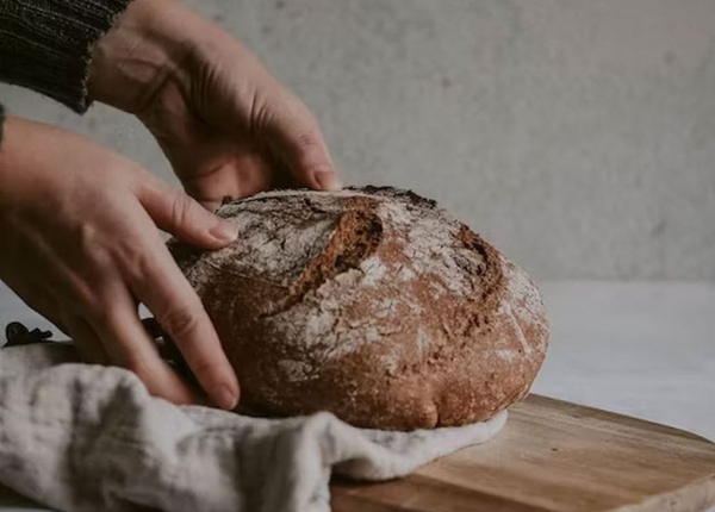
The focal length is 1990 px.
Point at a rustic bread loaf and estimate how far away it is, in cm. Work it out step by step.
Position in the image: (367, 308)
Endpoints: (174, 255), (542, 351)
Apparent span = sqrt((542 - 174)^2 + (351 - 255)^2) = 380 px
True span: about 20.5 cm
Distance = focal length * true span / apparent span = 1990 * 20.5 / 380 = 107.4 cm
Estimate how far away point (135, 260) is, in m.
1.029
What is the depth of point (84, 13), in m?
1.210
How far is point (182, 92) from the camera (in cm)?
128.4
